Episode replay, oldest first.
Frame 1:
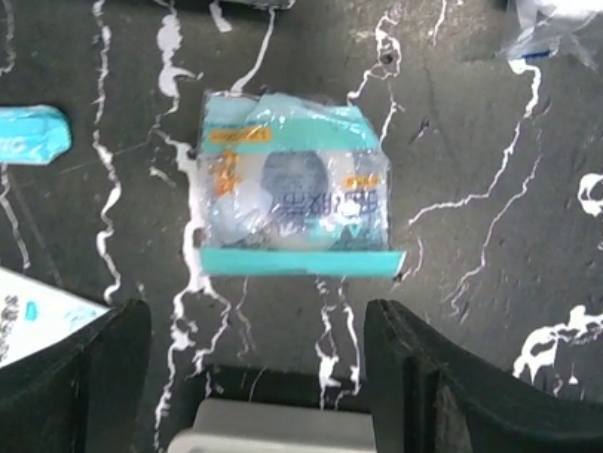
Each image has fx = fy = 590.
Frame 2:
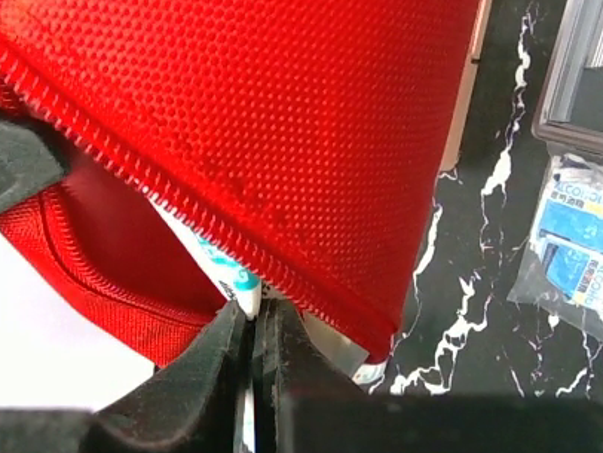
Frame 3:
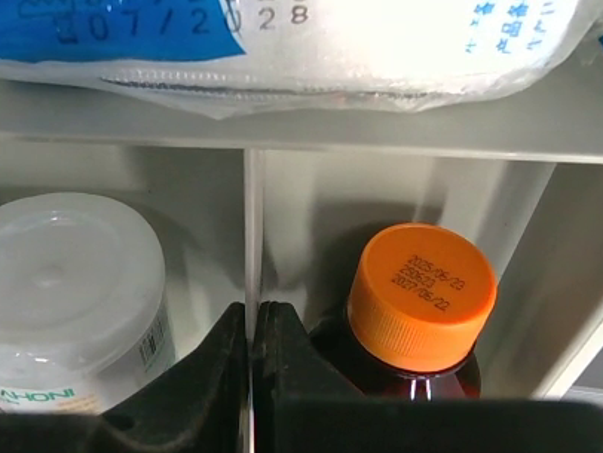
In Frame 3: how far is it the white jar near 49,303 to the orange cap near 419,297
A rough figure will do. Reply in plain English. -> ~7 centimetres
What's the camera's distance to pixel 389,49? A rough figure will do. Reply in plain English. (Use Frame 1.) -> I'd estimate 21 centimetres.
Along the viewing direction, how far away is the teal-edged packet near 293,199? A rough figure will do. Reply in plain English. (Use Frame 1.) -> Estimated at 22 centimetres.
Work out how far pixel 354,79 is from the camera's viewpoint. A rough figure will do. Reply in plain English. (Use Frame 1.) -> It's 22 centimetres away.
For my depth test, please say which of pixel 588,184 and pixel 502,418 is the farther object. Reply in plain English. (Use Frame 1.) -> Pixel 588,184 is the more distant one.
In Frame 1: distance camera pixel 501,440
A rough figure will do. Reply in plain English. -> The depth is 6 centimetres.
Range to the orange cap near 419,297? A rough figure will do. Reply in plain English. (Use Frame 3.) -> It's 12 centimetres away.
